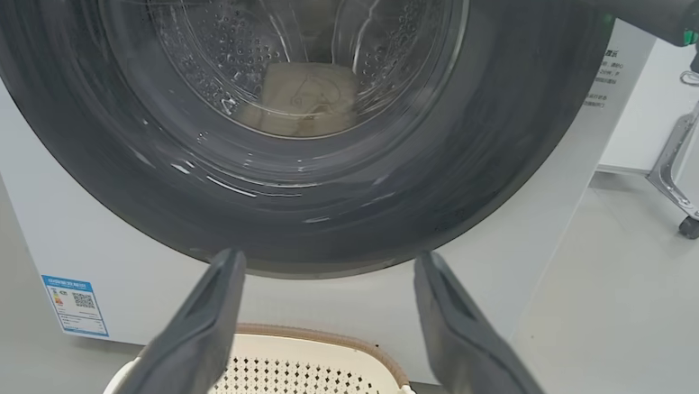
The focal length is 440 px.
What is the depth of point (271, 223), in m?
0.421
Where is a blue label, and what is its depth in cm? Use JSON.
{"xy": [75, 304], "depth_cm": 56.9}
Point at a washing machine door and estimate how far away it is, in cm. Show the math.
Location: (517, 110)
Opposite edges: (4, 81), (593, 81)
Apparent size = 593 − 4 = 589 px
Real size ≈ 44.6 cm
Depth = focal length × real size ÷ apparent size = 440 × 44.6 ÷ 589 = 33.3 cm
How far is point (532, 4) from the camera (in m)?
0.299
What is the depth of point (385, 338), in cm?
54.2
